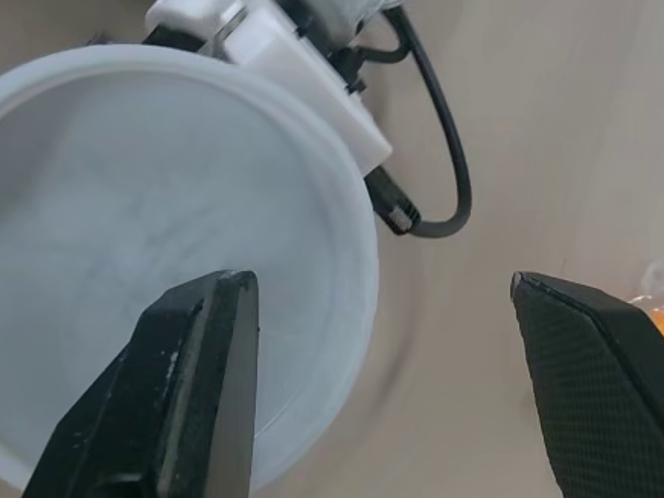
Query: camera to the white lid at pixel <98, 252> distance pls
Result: About 10.7 cm
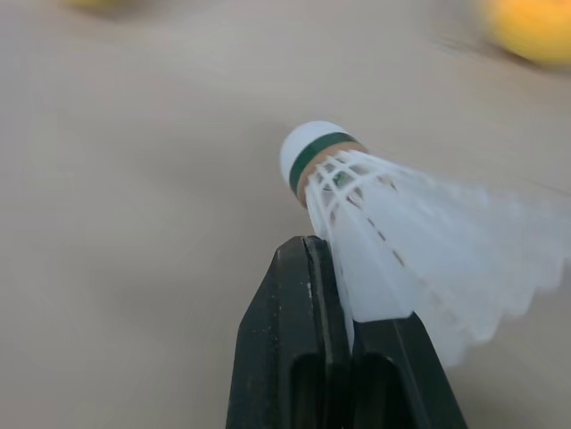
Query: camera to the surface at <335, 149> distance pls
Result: About 10.7 cm
